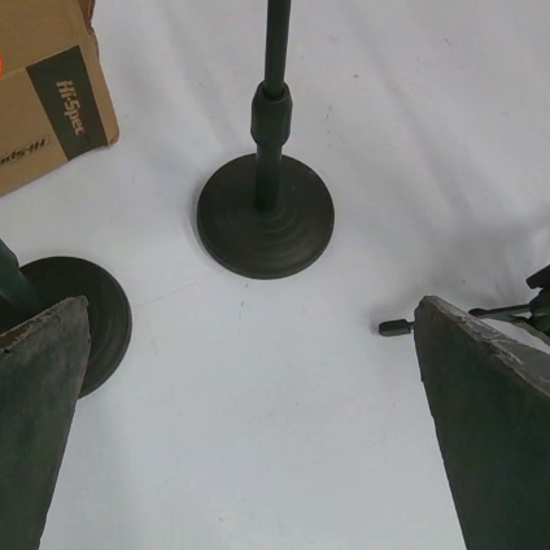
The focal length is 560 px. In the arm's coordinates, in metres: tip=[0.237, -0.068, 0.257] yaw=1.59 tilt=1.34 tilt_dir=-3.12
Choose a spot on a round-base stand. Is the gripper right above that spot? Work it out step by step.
Round-base stand: at (107, 317)
Spot straight below the gripper: (255, 440)
Gap right in the image ≈ -0.105 m
Gap up in the image ≈ 0.080 m
Image right, in the arm's axes = (cos(yaw), sin(yaw)) = (cos(1.59), sin(1.59)) = (-0.019, 1.000)
Image up, in the arm's axes = (-sin(yaw), cos(yaw)) = (-1.000, -0.019)
Move = gap right × image right + gap up × image up = -0.105 × (-0.019, 1.000) + 0.080 × (-1.000, -0.019) = (-0.078, -0.107) m
Target = tip + move = (0.237, -0.068) + (-0.078, -0.107) = (0.159, -0.175) m
Distance to move = √((-0.078)² + (-0.107)²) = 0.132 m
Lined up (within 0.02 m)? 0.132 ≥ 0.02, so no
